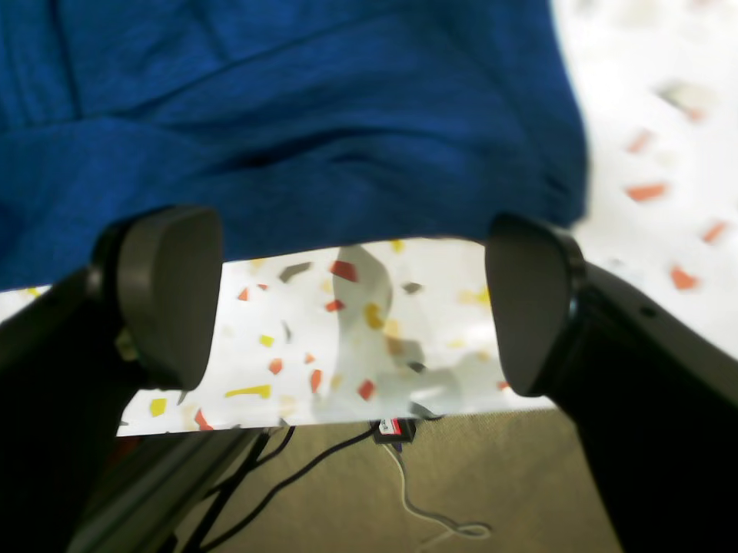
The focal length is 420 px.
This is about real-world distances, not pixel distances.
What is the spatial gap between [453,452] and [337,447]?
30.4 cm

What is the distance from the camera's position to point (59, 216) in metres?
0.22

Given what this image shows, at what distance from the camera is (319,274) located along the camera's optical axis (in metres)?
0.20

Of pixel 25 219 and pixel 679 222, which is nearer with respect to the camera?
pixel 679 222

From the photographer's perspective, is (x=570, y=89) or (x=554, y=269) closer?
(x=554, y=269)

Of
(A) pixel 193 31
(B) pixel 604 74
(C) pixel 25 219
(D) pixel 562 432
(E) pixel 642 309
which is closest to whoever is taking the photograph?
(E) pixel 642 309

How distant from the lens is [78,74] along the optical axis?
204 mm

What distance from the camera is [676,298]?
6.39 inches

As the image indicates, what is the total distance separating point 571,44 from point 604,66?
0.01 m

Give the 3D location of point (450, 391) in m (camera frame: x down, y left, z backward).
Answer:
(0.050, -0.035, -0.186)

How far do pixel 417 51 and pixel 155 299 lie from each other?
0.14 metres

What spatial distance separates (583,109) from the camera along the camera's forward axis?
156 millimetres

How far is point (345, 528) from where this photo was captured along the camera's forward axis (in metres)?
1.19

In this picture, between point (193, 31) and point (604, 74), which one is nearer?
point (604, 74)

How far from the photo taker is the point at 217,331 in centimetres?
22.6

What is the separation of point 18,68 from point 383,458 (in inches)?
42.56

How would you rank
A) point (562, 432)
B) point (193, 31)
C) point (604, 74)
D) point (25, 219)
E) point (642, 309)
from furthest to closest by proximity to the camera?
point (562, 432)
point (25, 219)
point (193, 31)
point (604, 74)
point (642, 309)

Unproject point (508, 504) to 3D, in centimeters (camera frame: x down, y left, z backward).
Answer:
(56.1, -34.0, -104.5)

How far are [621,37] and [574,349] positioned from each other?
5.09 inches

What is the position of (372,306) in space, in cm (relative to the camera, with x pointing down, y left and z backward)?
(1.4, -0.1, -19.8)

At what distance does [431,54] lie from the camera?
0.527 feet

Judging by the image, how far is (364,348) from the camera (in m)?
0.20

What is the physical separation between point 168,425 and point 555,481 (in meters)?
1.02
